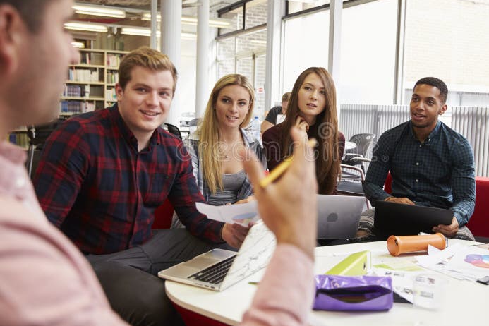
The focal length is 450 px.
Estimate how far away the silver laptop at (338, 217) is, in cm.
222.7
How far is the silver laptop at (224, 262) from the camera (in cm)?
149.7
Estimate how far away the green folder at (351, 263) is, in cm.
162.5
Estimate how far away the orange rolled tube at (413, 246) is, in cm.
186.8
